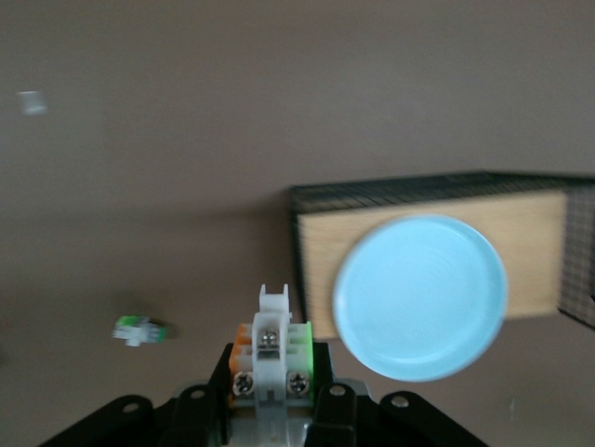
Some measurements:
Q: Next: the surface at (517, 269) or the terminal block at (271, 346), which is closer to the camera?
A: The terminal block at (271, 346) sits closer.
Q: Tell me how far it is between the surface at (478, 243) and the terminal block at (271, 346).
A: 12.9 inches or so.
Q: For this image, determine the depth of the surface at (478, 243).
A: 15.0 inches from the camera.
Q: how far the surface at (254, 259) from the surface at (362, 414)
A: I get 17.2 inches.
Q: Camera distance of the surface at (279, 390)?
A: Estimated at 4.8 inches.
